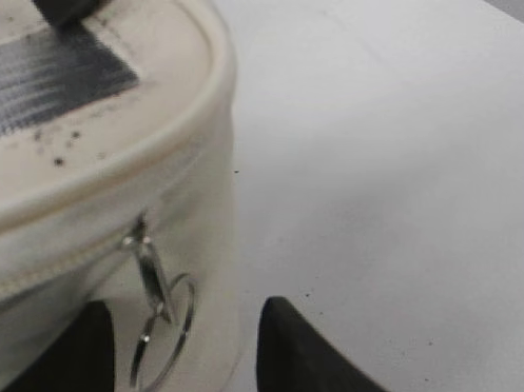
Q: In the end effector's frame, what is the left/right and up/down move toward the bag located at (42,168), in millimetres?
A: left by 21 millimetres, up by 51 millimetres
